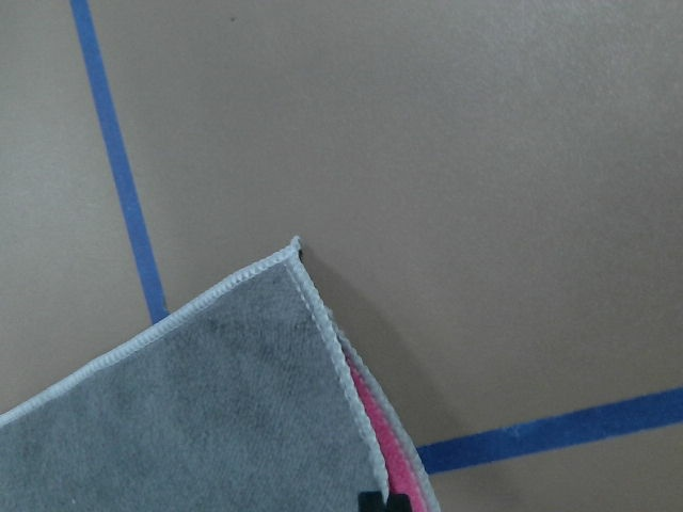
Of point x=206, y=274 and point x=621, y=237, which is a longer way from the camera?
point x=206, y=274
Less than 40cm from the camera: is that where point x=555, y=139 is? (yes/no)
yes
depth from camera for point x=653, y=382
roughly 14.9cm
